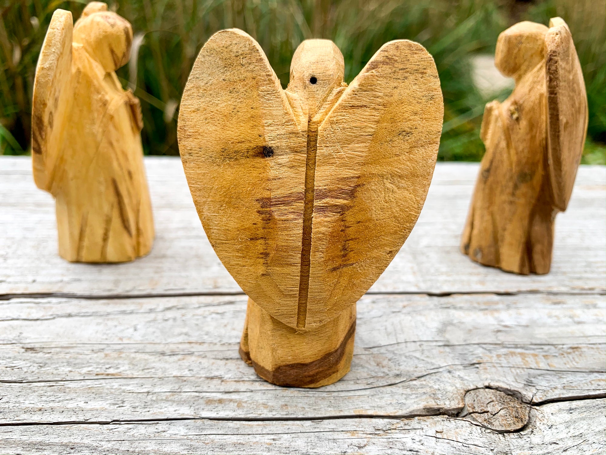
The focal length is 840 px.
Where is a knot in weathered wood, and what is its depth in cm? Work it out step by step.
Position in the image: (495, 410)
Endpoints: (464, 402), (527, 418)
Apparent size = sqrt((527 - 464)**2 + (418 - 402)**2) = 65 px
Real size ~ 1.9 cm
Depth = focal length * real size / apparent size = 840 * 1.9 / 65 = 24.6 cm
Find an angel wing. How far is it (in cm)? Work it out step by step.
Position in the image: (246, 168)
Endpoints: (219, 32), (277, 318)
Apparent size = sqrt((277 - 219)**2 + (318 - 32)**2) = 292 px
Real size ~ 7.6 cm
Depth = focal length * real size / apparent size = 840 * 7.6 / 292 = 21.9 cm
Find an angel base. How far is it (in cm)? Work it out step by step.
Position in the image: (298, 348)
Endpoints: (240, 344), (352, 352)
Apparent size = sqrt((352 - 240)**2 + (352 - 344)**2) = 112 px
Real size ~ 3.4 cm
Depth = focal length * real size / apparent size = 840 * 3.4 / 112 = 25.5 cm
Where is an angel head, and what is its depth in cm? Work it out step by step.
Position in the image: (316, 71)
Endpoints: (311, 112), (322, 39)
Apparent size = sqrt((322 - 311)**2 + (112 - 39)**2) = 74 px
Real size ~ 2.0 cm
Depth = focal length * real size / apparent size = 840 * 2.0 / 74 = 22.7 cm
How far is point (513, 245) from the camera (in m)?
0.325
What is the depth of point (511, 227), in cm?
32.2
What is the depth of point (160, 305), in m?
0.298
